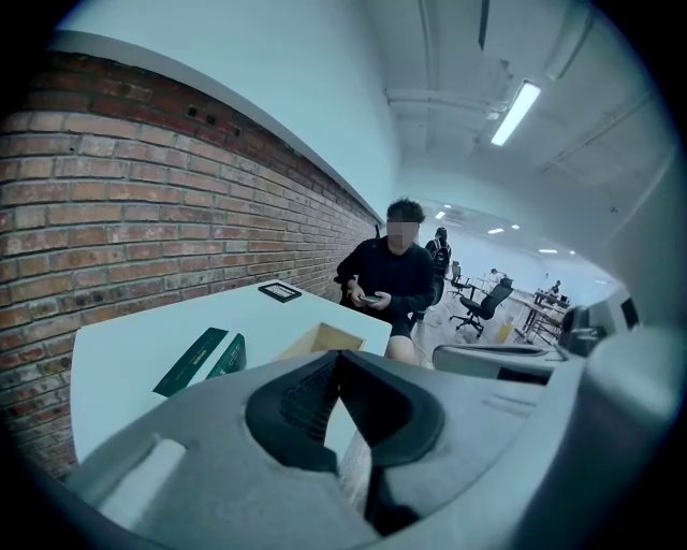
Q1. distance camera pixel (459,313)
1) 3.047 m
2) 1.821 m
A1. 1

Q2. I need to know if pixel (269,157) is closer than 1 m to the camera.
1) Yes
2) No
A2. 1

Q3. Is pixel (223,197) nearer to the point the photo was taken from than pixel (430,146)?
1) Yes
2) No
A3. 1

Q4. what is distance of pixel (244,348) to the camera
1) 0.989 m
2) 0.128 m
3) 0.254 m
4) 0.501 m
A4. 3

Q5. Which is farther out, pixel (371,333) or pixel (454,154)?
1) pixel (371,333)
2) pixel (454,154)
A5. 2

Q6. How far is pixel (244,348) from pixel (371,333)?
1) 0.384 m
2) 1.811 m
3) 0.834 m
4) 0.177 m
A6. 1

